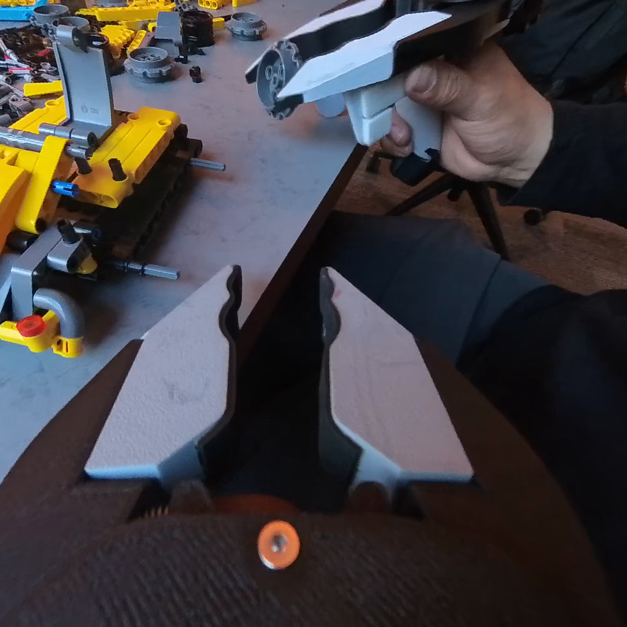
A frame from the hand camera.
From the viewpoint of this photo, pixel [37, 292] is 4.5in away.
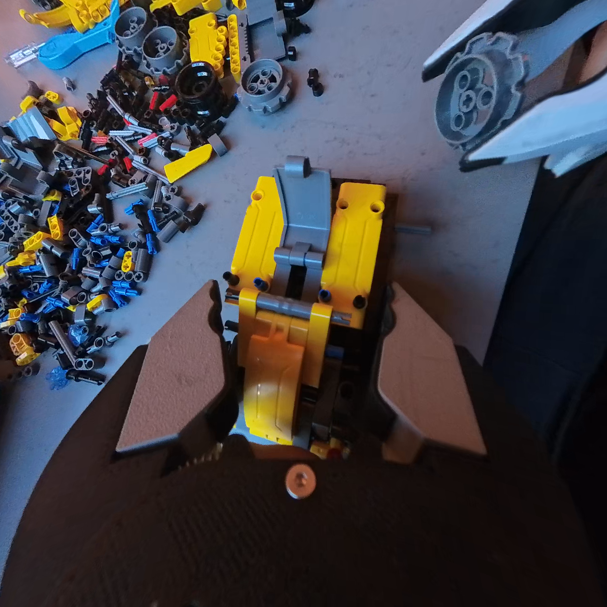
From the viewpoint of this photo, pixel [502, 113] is 4.0in away.
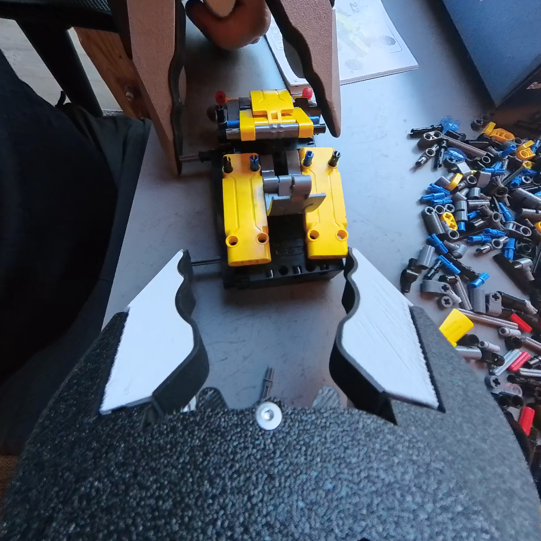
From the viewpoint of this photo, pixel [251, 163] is 5.3in away.
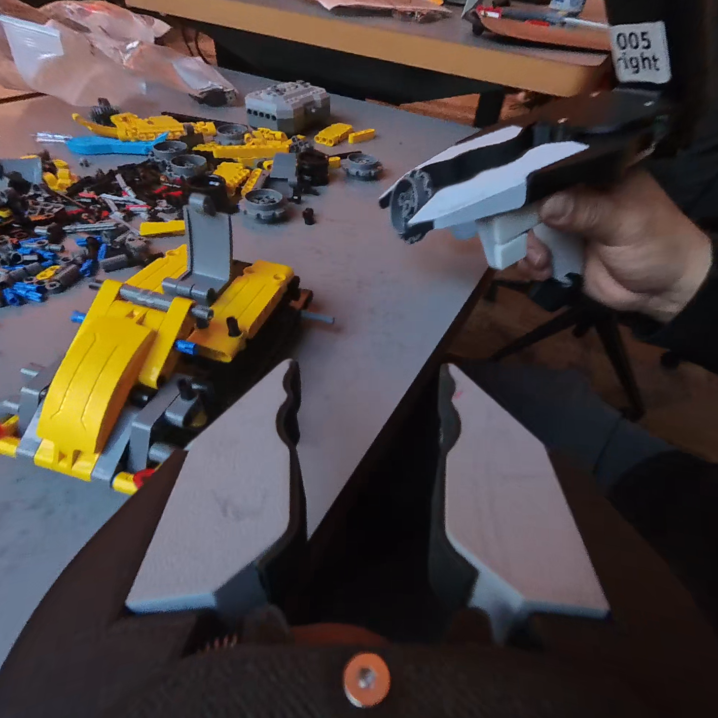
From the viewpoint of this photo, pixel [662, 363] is 49.4in away.
